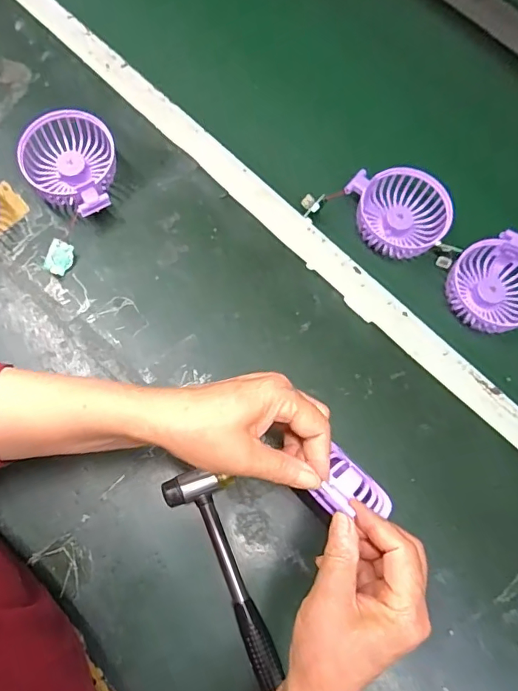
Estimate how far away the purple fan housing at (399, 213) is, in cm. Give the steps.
Endpoints: (355, 214), (453, 214)
Physical size ≈ 10.2 cm
Apparent size = 453 - 355 = 98 px
Focal length ≈ 480 px
Distance from the camera = focal length · physical size / apparent size = 480 · 10.2 / 98 = 50.0 cm
